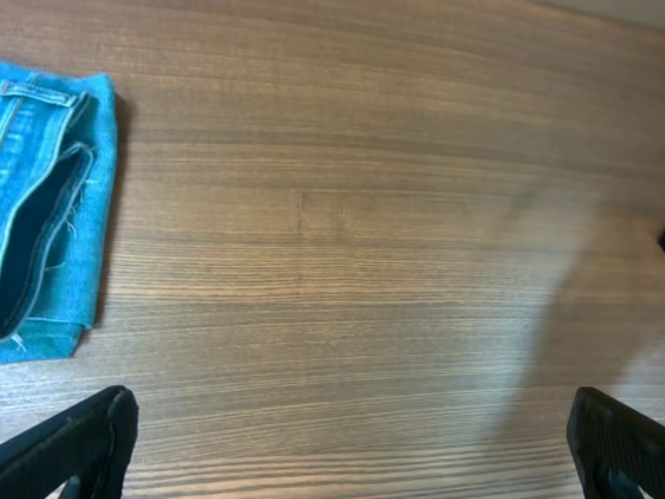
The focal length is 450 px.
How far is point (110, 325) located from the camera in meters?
0.345

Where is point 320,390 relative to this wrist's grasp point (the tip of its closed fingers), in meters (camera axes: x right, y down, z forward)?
(-0.013, 0.080, 0.271)

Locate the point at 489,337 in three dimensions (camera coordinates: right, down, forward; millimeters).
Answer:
(147, 82, 413)

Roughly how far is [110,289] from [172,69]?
0.204 metres

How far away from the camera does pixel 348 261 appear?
402 millimetres

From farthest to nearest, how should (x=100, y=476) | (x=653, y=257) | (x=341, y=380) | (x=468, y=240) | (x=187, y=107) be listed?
(x=653, y=257) > (x=468, y=240) > (x=187, y=107) > (x=341, y=380) > (x=100, y=476)

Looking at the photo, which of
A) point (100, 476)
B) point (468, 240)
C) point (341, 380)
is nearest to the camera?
point (100, 476)

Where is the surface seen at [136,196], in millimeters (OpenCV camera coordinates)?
(-160, -44, 376)

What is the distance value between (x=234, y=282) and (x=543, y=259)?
12.09 inches

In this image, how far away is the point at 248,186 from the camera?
40.0 centimetres

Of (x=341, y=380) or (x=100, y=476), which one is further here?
(x=341, y=380)

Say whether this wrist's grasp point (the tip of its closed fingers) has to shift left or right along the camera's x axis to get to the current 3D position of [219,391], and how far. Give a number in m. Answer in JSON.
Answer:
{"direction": "left", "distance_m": 0.090}

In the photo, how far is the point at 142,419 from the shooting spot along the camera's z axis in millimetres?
333

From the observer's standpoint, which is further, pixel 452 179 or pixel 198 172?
pixel 452 179

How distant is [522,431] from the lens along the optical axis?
0.396m

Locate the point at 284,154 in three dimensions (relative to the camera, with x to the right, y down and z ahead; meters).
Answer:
(-0.043, -0.087, 0.416)

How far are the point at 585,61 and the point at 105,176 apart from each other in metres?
0.555

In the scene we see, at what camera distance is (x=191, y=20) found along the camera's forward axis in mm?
431

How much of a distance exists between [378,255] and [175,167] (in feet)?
0.633

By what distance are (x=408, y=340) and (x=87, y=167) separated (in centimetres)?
29.3

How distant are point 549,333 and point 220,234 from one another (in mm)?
323

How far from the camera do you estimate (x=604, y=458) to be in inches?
3.15

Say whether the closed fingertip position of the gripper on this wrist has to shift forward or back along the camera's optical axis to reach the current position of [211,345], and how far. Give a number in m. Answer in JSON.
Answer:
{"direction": "forward", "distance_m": 0.262}

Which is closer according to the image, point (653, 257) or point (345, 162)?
point (345, 162)

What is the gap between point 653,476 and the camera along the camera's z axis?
0.067 meters

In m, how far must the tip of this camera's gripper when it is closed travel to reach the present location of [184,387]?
0.284

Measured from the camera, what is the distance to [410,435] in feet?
1.223
